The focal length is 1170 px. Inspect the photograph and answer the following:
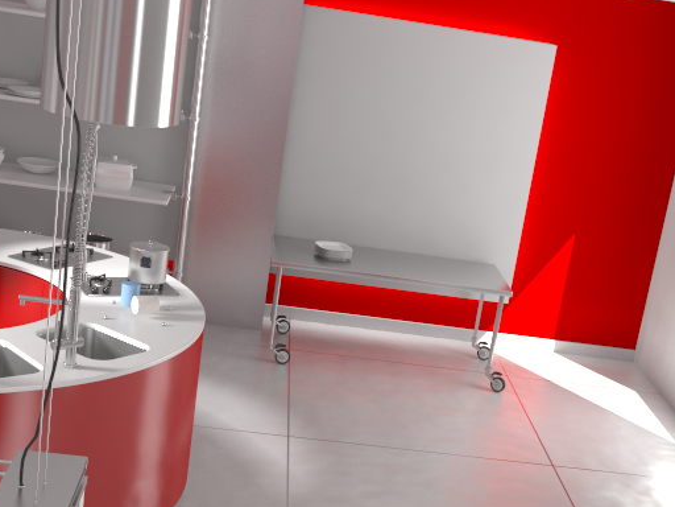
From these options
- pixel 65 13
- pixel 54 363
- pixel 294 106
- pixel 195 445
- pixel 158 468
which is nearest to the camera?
pixel 54 363

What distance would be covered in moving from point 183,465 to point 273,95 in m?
3.22

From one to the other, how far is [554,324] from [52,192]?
145 inches

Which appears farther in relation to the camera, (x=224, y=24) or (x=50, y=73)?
(x=224, y=24)

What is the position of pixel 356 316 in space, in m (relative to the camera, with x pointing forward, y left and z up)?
(8.52, -0.14, -0.46)

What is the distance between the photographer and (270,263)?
24.0 feet

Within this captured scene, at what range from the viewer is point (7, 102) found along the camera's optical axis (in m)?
7.80

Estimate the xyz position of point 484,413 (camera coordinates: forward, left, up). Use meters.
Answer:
(7.14, -0.91, -0.99)

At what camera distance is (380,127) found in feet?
26.0

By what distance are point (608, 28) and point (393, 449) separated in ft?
11.5

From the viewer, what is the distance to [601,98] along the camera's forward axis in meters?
8.21

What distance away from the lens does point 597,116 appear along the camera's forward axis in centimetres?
824

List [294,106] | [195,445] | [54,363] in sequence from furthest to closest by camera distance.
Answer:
[294,106]
[195,445]
[54,363]

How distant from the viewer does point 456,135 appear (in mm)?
7942

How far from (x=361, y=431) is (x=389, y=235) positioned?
6.19ft

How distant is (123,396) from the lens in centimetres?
456

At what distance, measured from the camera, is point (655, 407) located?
7720mm

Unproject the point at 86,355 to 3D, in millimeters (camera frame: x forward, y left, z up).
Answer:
(5057, 1073, -440)

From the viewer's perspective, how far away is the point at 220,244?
26.2ft

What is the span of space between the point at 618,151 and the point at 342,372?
2.60 metres

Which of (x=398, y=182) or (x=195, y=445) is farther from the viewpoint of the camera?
(x=398, y=182)

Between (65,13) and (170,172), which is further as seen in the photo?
(170,172)

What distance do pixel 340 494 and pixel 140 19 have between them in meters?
2.43
